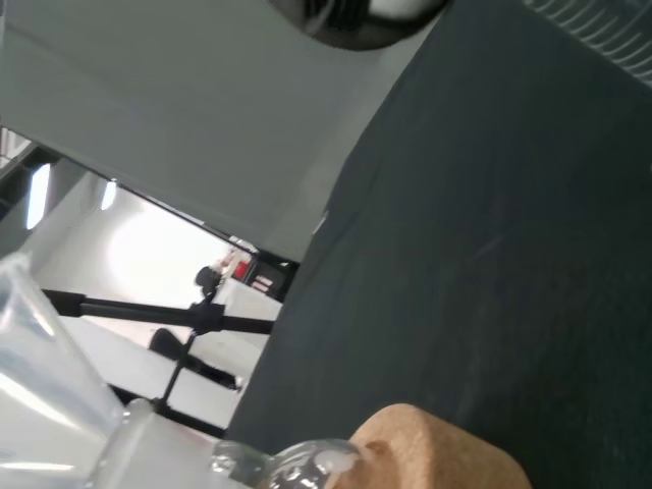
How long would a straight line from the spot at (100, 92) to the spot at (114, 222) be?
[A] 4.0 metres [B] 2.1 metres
A
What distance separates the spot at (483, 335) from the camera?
0.2 metres
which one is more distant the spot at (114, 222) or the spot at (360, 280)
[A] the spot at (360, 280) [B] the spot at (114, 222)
B
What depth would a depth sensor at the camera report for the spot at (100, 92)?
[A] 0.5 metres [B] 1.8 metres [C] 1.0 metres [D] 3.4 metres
B
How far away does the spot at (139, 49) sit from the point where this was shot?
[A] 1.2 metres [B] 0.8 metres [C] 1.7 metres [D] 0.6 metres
C
